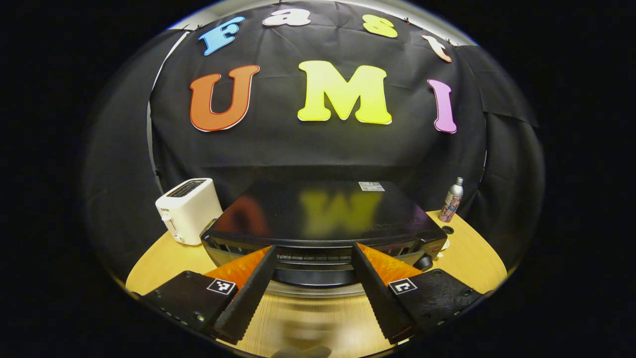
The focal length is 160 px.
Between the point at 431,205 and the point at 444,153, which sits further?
the point at 431,205

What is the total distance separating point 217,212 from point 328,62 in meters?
0.689

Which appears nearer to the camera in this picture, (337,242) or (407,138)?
(337,242)

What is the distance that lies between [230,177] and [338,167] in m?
0.376

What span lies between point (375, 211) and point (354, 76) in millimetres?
513

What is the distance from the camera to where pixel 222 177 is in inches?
19.64

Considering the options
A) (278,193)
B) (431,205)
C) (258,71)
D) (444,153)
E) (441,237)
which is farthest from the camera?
(431,205)

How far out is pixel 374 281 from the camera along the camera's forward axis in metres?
0.078

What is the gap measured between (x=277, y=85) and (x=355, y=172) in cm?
43.0

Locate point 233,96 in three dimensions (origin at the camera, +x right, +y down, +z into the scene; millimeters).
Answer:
(-287, -337, 418)

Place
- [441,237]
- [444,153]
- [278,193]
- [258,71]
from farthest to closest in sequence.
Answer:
1. [444,153]
2. [258,71]
3. [278,193]
4. [441,237]

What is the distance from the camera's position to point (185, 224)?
27.2 centimetres

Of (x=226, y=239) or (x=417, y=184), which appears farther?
(x=417, y=184)

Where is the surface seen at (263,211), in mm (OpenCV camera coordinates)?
(-73, 45, 205)

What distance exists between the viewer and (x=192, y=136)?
43.7 cm

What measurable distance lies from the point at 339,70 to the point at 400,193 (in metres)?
0.490

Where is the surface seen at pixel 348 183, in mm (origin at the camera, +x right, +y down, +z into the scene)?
(61, 2, 303)

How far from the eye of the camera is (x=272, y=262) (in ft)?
0.407

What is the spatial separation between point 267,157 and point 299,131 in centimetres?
14.2

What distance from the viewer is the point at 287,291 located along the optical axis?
186mm

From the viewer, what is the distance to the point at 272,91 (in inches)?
16.90

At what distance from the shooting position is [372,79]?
429 mm

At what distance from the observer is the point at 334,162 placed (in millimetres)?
510
